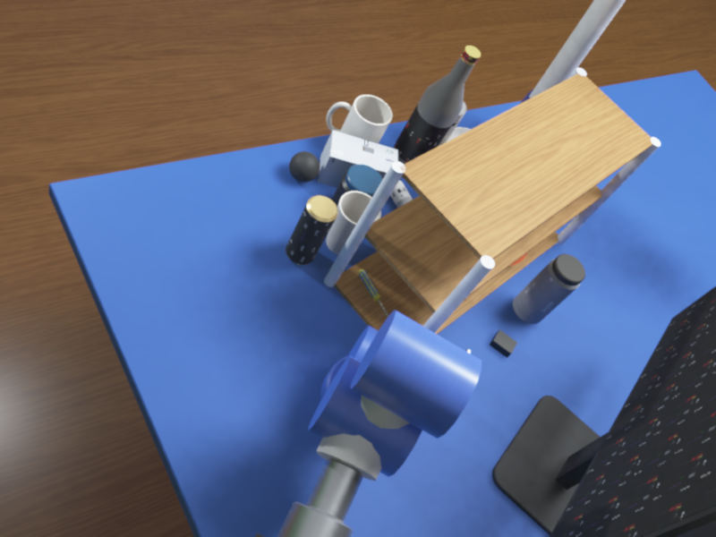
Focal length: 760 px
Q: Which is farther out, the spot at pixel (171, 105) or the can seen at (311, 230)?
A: The spot at pixel (171, 105) lies farther out.
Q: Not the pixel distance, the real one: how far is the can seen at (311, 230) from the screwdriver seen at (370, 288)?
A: Straight line: 0.16 m.
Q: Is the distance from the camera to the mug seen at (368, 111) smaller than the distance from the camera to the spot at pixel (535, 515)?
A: No.
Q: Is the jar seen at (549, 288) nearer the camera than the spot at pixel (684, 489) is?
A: No.
